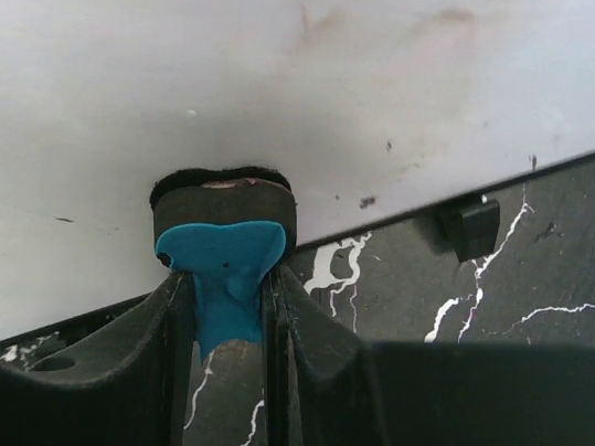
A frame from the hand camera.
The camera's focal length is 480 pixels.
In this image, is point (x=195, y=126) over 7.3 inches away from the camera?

No

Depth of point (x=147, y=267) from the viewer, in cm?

15.8 centimetres

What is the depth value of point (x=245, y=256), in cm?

12.1 centimetres

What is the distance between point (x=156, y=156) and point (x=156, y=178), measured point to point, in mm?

8 millimetres

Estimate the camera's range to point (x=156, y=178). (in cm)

12.8 centimetres

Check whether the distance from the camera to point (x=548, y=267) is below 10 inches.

Yes

